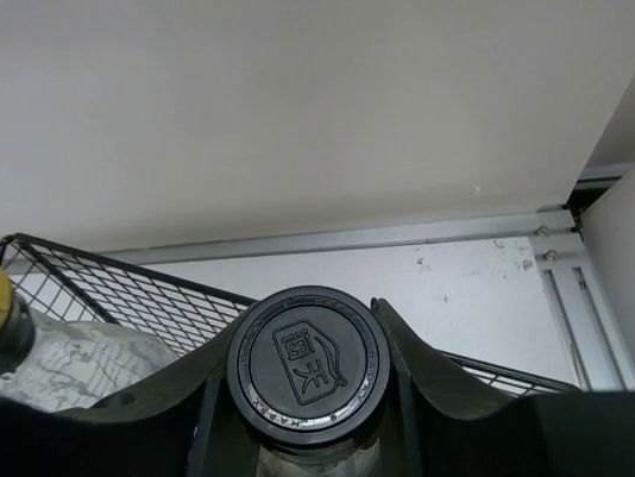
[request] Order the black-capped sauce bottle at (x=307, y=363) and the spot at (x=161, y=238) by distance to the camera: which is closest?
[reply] the black-capped sauce bottle at (x=307, y=363)
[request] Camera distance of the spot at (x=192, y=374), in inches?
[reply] about 3.5 in
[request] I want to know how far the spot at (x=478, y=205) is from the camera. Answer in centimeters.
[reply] about 48.5 cm
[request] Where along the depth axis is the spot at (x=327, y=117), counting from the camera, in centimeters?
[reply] about 38.7 cm
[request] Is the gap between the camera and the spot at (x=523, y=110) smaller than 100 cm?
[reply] yep
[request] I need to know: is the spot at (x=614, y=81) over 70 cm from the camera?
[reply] nope
